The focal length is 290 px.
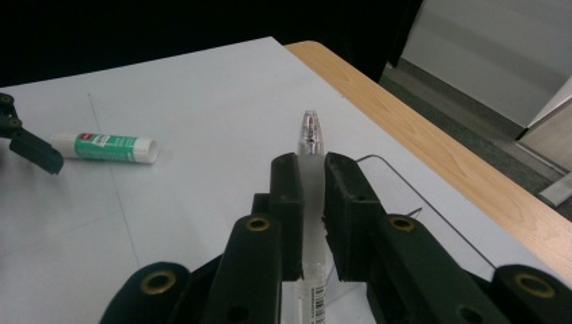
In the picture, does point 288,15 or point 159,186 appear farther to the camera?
point 288,15

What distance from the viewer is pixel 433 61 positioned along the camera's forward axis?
1.52m

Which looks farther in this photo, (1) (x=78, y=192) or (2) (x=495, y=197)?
(2) (x=495, y=197)

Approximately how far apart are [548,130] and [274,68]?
64.21 inches

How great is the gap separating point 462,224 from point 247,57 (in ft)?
1.19

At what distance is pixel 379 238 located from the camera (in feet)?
0.23

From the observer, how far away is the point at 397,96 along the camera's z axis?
60.66 inches

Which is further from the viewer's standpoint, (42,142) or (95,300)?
(42,142)

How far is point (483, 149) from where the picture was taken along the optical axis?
130.4 centimetres

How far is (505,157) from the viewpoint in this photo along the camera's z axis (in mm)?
1279

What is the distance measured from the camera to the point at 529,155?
1.30 metres

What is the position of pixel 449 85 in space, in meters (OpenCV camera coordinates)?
(0.847, -0.393, 1.492)

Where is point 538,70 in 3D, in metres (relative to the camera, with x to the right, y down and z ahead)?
(1.036, -0.373, 1.184)

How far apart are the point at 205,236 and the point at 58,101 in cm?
26.5

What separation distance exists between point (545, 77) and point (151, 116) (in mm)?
1498

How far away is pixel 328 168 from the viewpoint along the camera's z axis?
9.8 cm

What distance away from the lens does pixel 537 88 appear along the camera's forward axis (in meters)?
1.21

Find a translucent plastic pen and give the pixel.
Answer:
(310, 143)
